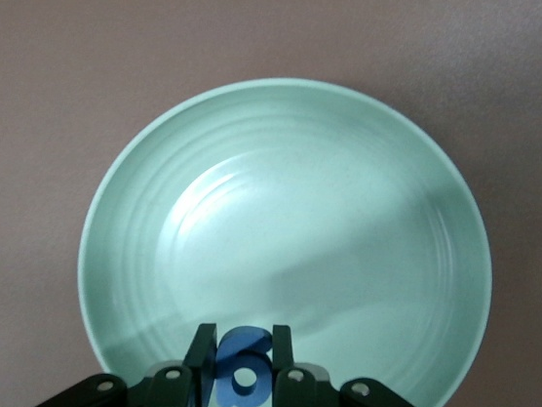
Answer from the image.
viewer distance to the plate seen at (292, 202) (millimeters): 198
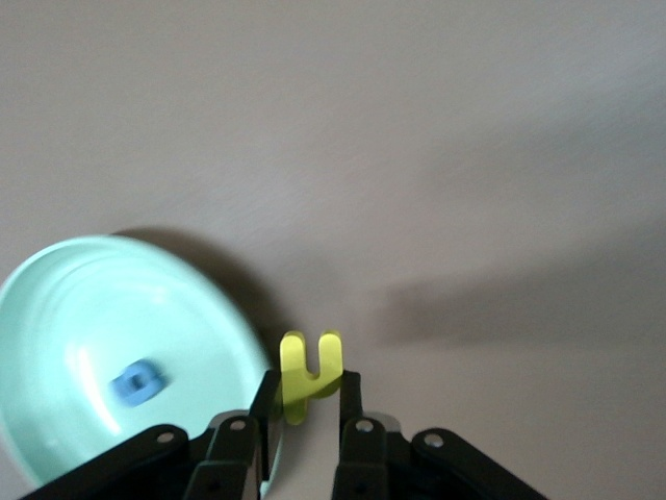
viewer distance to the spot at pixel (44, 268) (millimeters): 241
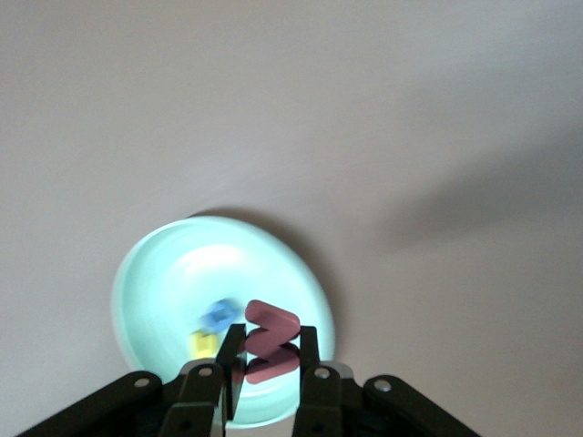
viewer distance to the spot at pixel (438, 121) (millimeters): 255
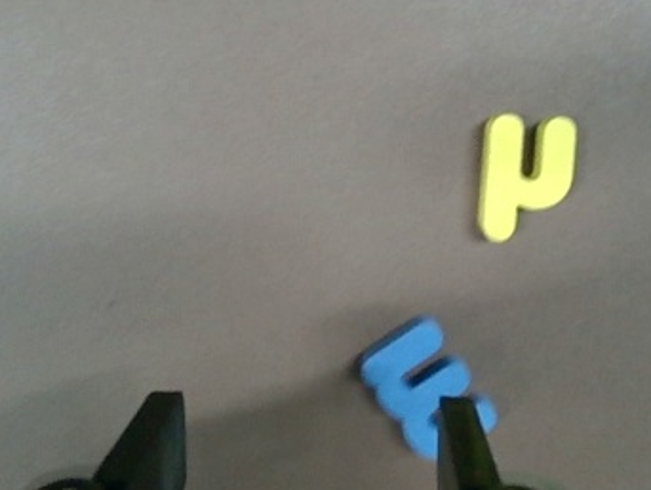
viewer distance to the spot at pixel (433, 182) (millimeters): 202
